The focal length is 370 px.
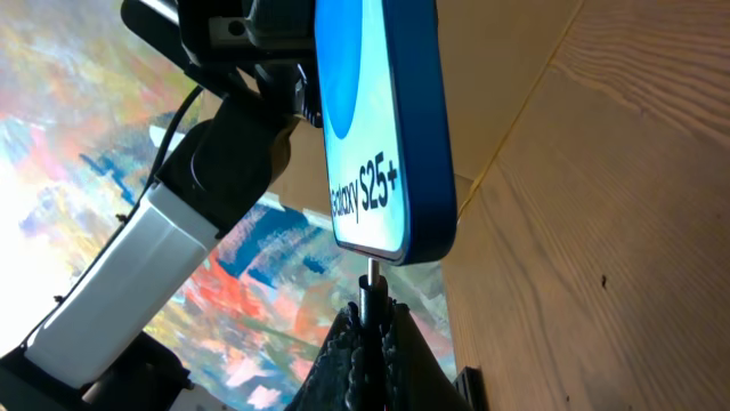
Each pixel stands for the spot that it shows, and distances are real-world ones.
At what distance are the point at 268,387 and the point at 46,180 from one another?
0.877 meters

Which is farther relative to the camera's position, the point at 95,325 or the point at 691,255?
the point at 691,255

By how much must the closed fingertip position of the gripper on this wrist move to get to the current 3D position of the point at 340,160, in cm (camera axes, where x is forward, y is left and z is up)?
(1.1, 0.6, 4.7)

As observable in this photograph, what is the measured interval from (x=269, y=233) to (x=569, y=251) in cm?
68.4

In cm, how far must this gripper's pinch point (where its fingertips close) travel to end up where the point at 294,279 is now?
92.3

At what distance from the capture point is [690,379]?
259mm

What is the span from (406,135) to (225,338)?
122.5 centimetres

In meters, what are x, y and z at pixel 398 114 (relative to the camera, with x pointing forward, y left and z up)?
(0.062, -0.006, 0.015)

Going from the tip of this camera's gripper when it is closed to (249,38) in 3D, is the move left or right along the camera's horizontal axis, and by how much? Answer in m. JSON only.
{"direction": "left", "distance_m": 0.041}

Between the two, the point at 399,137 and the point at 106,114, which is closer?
the point at 399,137

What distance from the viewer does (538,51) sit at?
2.123 ft

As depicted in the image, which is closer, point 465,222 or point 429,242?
point 429,242

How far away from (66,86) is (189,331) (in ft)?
2.419

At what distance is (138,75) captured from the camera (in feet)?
2.521

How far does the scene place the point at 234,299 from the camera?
3.431ft

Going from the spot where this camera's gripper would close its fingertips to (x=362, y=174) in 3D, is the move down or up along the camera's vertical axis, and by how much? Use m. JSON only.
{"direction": "up", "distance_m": 0.042}

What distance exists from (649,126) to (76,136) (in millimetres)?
1071

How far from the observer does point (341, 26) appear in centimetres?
9.0

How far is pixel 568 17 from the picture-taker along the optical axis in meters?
0.618

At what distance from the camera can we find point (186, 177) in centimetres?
22.1

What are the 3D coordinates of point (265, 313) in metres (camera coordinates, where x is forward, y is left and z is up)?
(1.059, 0.276, -0.314)

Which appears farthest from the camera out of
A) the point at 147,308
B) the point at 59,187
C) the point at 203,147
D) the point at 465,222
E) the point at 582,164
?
the point at 59,187

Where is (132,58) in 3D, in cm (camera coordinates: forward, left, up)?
(75.3, 47.0, 29.8)

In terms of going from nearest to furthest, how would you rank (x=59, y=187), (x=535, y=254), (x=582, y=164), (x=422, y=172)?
1. (x=422, y=172)
2. (x=582, y=164)
3. (x=535, y=254)
4. (x=59, y=187)

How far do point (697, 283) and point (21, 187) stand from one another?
50.99 inches

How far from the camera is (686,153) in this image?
323mm

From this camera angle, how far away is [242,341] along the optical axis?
1128mm
